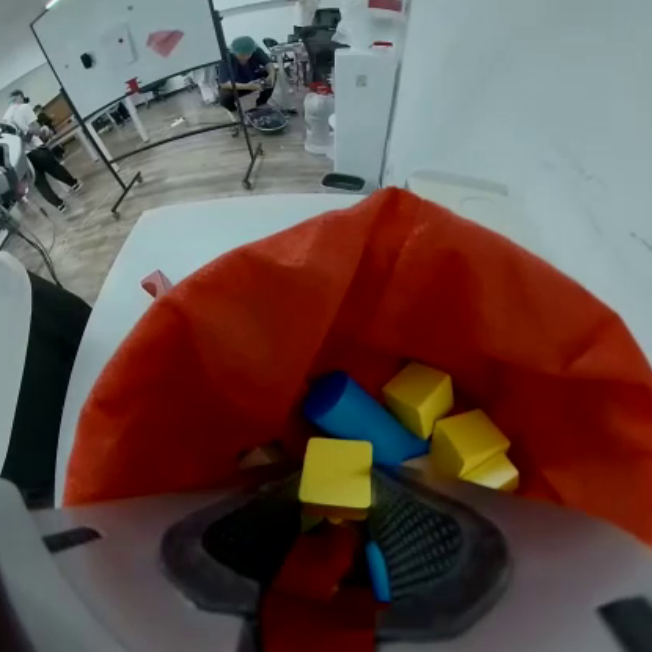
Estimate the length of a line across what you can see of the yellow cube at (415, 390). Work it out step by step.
Physical span ≈ 3.5 cm
Edge pixels: (399, 373), (441, 416)
Span in the image = √((441 − 399)² + (416 − 373)²) = 60 px
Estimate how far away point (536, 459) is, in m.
0.085
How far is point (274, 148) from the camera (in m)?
1.628
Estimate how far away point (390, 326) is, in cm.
7.4
